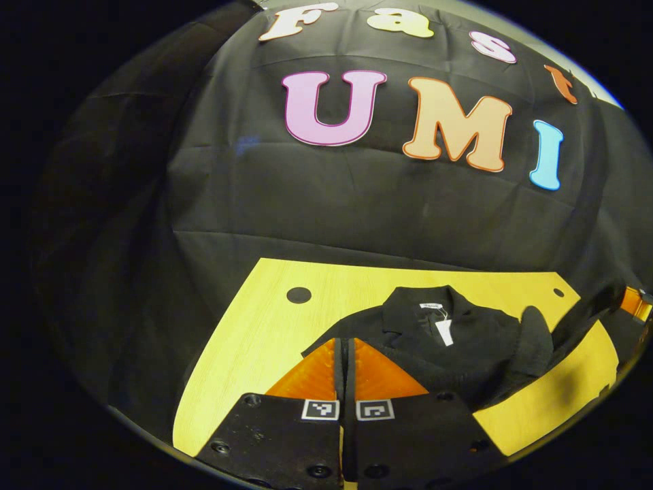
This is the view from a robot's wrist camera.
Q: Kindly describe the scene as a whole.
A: A black collared garment with a white tag lies on a light yellowish table, viewed through a wide-angle lens. A gripper with orange fingers and square black-and-white markers extends from the bottom of the view. Behind the table, a dark cloth backdrop displays large colourful letters.
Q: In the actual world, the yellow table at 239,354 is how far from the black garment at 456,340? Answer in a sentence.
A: The direct distance between the yellow table at 239,354 and the black garment at 456,340 works out to 35.4 centimetres.
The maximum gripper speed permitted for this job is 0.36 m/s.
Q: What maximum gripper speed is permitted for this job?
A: 0.36 m/s
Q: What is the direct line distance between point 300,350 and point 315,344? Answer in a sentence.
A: A straight line from point 300,350 to point 315,344 would be 2.5 centimetres long.
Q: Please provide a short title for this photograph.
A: Gripper Facing a Garment on a Table
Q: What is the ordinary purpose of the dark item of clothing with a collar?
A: It is normally worn on the upper body for warmth or as part of an outfit.
